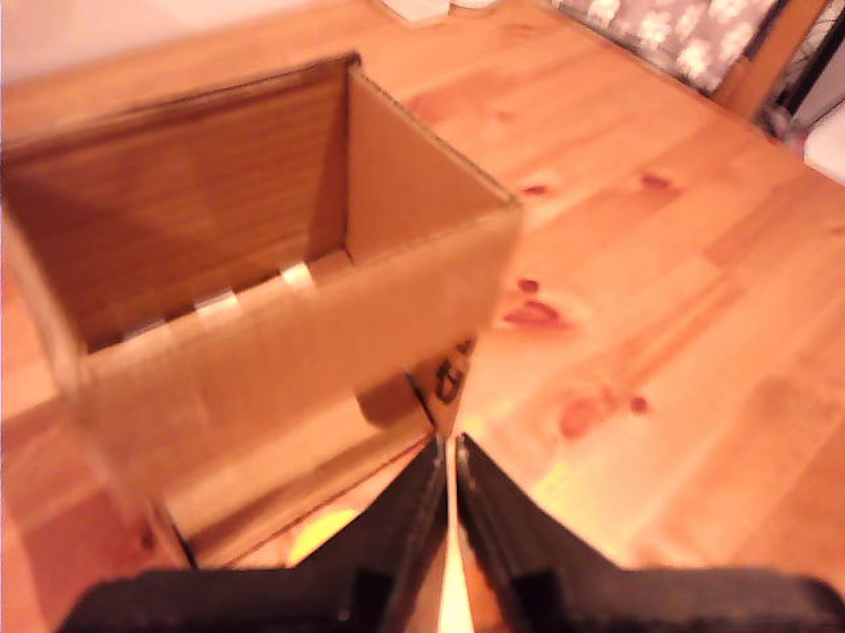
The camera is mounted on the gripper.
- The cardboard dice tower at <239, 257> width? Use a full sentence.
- In reality, the cardboard dice tower at <239, 257> is 14.5 cm wide.
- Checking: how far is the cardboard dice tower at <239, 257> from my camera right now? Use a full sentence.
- Relative to the camera, the cardboard dice tower at <239, 257> sits at a depth of 28.4 cm.
